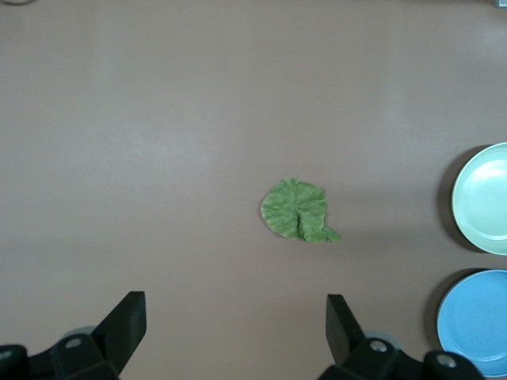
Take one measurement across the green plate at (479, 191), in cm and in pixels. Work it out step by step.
Physical span ≈ 16.5 cm
Edge pixels: (479, 153), (479, 247)
Span in pixels = 247 - 153 = 94 px
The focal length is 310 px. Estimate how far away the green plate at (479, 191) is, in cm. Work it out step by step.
Distance from the camera = focal length × physical span / span in pixels = 310 × 16.5 / 94 = 54.4 cm
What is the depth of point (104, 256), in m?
0.568
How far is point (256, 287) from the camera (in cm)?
56.8
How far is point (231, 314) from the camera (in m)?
0.572
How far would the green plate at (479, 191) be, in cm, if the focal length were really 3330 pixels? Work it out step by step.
Distance from the camera = focal length × physical span / span in pixels = 3330 × 16.5 / 94 = 584.5 cm
